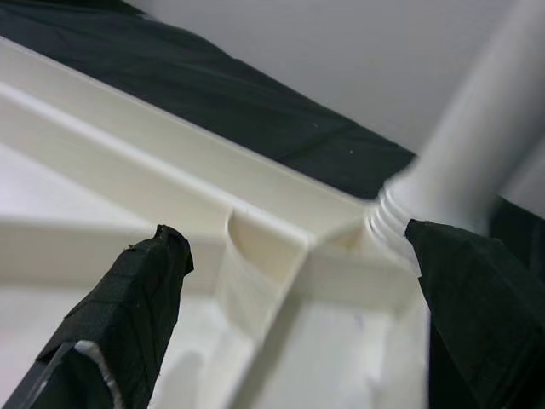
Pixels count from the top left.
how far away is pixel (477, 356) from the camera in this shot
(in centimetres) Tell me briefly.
In camera coordinates, pixel (477, 356) has a depth of 7.1cm.
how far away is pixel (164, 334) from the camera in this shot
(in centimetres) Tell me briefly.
In camera coordinates, pixel (164, 334) has a depth of 8.4cm.
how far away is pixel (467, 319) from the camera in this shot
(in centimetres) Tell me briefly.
In camera coordinates, pixel (467, 319) has a depth of 7.5cm.
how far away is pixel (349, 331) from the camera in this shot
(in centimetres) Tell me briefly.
In camera coordinates, pixel (349, 331) has a depth of 16.6cm.
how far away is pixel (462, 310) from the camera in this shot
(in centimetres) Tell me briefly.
In camera coordinates, pixel (462, 310) has a depth of 7.7cm.
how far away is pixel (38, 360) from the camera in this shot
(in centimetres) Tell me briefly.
In camera coordinates, pixel (38, 360) has a depth of 5.7cm.
